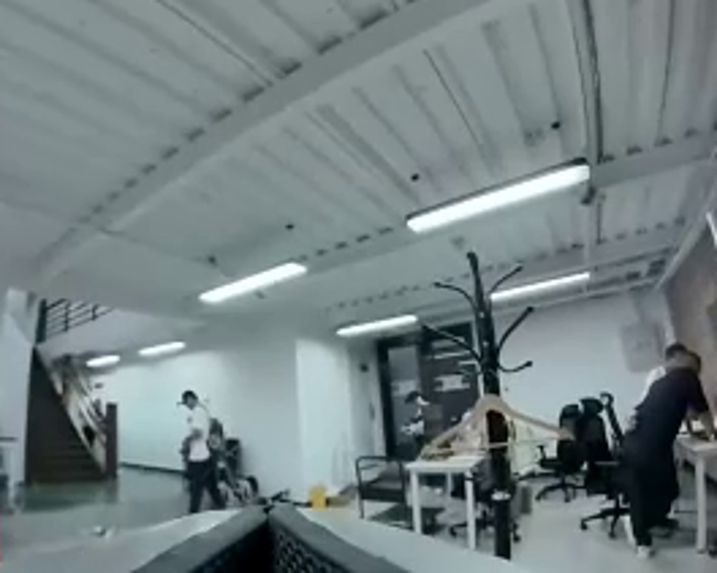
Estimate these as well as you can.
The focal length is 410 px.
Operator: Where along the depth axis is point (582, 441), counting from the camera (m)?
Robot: 3.584 m
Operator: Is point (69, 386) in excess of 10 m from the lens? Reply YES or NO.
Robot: NO
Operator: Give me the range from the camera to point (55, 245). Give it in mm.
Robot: 3207 mm
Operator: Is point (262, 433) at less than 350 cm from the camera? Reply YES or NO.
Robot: NO
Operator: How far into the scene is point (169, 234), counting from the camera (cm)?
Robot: 340.6 cm
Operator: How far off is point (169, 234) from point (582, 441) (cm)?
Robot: 423.1 cm
